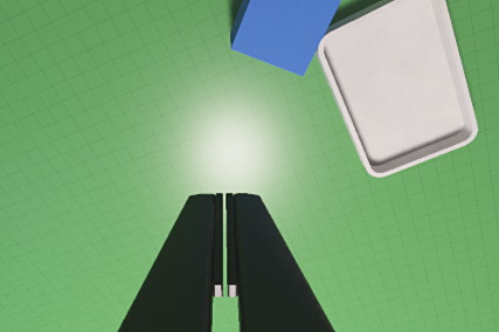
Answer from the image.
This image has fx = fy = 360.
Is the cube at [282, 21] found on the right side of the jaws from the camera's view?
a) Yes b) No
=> a)
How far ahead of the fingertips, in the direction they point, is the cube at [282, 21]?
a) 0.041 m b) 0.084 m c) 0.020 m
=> b)
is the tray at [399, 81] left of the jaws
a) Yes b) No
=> b)
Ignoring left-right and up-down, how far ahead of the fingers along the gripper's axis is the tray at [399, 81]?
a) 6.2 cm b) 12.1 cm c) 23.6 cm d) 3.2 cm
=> b)
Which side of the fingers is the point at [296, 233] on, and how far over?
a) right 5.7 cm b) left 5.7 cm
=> a)
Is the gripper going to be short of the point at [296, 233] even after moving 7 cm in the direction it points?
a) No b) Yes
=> b)
